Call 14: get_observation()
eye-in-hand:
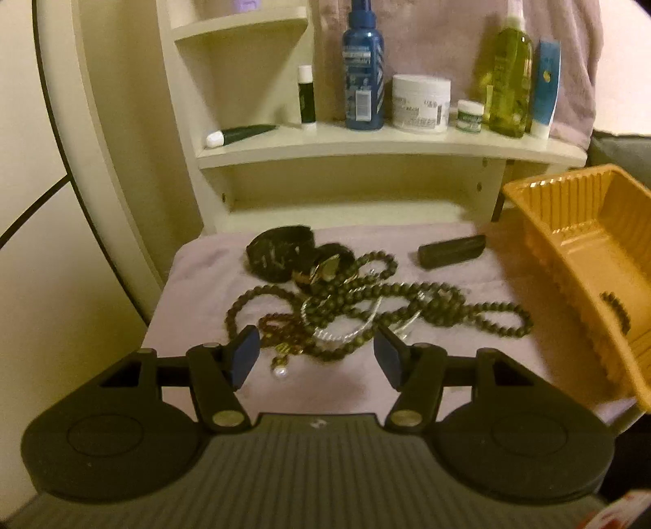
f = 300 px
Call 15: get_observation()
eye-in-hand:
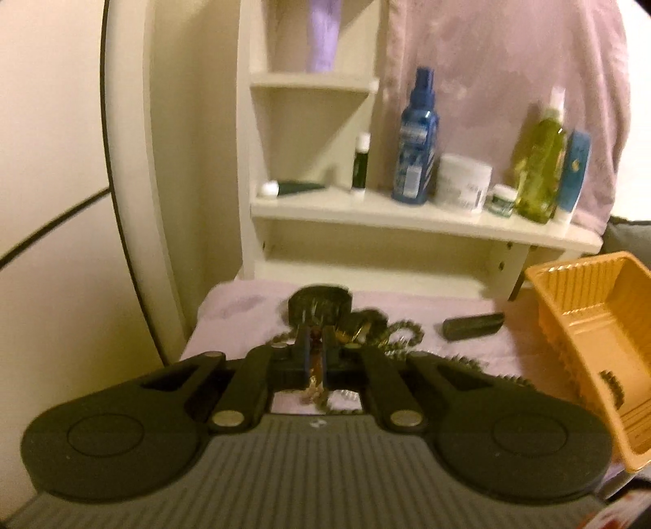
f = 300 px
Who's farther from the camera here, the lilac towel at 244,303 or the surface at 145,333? The surface at 145,333.
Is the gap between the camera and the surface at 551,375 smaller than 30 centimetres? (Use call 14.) Yep.
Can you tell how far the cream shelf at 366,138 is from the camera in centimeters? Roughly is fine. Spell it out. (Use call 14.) Twenty-seven centimetres.
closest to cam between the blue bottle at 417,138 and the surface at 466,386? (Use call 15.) The surface at 466,386.
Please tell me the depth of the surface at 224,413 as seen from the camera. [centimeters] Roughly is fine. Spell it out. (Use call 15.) Six centimetres.
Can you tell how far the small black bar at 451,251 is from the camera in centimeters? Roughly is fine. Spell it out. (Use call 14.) Twenty-six centimetres.
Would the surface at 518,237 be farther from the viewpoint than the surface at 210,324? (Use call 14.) Yep.
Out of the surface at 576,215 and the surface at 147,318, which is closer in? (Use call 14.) The surface at 576,215.
